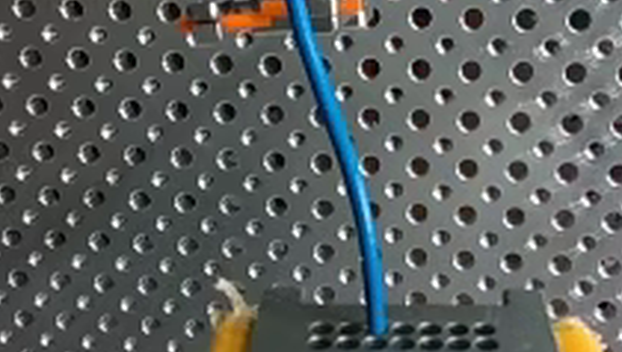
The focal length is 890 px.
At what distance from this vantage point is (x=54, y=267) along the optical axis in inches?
16.11

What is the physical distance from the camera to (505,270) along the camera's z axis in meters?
0.367

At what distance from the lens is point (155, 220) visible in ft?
1.287

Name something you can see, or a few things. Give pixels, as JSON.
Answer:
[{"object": "clip-topped post", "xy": [271, 4]}, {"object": "blue cable", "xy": [333, 116]}]

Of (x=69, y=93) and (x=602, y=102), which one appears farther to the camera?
(x=69, y=93)

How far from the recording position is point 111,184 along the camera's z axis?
0.391m

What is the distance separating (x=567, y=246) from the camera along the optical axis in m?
0.358

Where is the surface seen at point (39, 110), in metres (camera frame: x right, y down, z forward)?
(-0.113, -0.027, 0.390)

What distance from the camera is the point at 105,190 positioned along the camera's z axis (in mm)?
393

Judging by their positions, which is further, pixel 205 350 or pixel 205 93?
pixel 205 350

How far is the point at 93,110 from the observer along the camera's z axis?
388 millimetres

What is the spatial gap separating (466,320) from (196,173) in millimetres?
266

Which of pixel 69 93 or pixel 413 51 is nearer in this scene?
pixel 413 51

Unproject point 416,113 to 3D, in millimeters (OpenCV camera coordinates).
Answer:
(42, -25, 359)

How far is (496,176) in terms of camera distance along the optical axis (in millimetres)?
355

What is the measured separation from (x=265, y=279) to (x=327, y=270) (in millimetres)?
28

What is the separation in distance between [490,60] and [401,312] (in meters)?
0.231
